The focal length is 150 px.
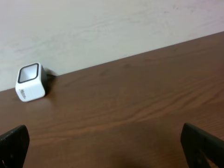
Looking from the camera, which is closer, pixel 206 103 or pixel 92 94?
pixel 206 103

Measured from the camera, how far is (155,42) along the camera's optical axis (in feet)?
1.916

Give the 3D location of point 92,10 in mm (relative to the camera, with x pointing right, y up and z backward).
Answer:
(-64, 248, -501)

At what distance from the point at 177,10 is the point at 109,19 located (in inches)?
9.36

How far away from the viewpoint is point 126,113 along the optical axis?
0.346 m

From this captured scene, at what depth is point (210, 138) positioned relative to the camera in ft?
0.247

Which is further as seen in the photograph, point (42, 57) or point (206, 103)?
point (42, 57)

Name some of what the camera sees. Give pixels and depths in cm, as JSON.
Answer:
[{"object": "scanner", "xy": [30, 82], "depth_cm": 46.0}, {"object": "pale wall", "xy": [95, 28], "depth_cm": 53.1}]

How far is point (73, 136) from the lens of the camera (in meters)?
0.321

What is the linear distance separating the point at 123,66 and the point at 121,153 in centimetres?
33.4

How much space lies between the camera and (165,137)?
27.3 cm

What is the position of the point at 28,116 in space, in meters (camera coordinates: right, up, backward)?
(-0.242, -0.093, -0.423)

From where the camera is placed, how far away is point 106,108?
37.3 centimetres

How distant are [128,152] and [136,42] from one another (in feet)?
1.377

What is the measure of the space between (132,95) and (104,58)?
0.830 ft

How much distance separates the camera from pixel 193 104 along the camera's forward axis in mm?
324

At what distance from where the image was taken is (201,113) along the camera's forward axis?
0.300 metres

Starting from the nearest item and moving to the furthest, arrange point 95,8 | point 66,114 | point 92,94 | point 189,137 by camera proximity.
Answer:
point 189,137 → point 66,114 → point 92,94 → point 95,8
